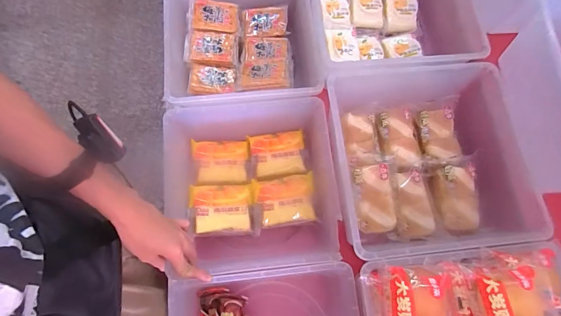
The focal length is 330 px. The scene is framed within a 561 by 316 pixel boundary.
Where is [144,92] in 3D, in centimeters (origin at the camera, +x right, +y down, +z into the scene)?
(-61.3, -29.7, 149.1)

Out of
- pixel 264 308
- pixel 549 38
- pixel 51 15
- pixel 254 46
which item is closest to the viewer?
pixel 549 38

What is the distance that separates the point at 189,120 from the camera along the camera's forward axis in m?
0.621

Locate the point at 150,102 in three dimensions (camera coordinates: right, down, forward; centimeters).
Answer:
(-58.1, -24.7, 147.9)

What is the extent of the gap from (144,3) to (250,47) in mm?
1196

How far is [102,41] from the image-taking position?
1.563 metres

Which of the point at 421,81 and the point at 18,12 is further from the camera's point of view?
the point at 18,12

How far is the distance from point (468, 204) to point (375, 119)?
0.219 meters

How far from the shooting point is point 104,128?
1.482 ft

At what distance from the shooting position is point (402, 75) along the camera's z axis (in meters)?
0.566

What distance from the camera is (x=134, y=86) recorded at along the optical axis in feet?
4.914

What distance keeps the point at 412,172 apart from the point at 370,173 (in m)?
0.079

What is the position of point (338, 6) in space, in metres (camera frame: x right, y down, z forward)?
(0.122, -0.321, 0.701)

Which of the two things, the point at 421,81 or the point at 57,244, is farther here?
the point at 421,81

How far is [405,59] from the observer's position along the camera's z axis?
0.560m

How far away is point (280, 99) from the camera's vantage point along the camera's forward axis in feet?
2.048

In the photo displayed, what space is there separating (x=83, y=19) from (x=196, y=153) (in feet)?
4.455

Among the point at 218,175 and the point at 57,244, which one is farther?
the point at 218,175

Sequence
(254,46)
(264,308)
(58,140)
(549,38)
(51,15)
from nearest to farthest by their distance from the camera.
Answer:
(58,140) < (549,38) < (264,308) < (254,46) < (51,15)

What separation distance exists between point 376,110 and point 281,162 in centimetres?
22.1

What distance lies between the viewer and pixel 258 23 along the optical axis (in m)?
0.753

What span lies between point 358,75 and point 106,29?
1.492 metres

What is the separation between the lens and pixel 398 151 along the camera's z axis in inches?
24.18
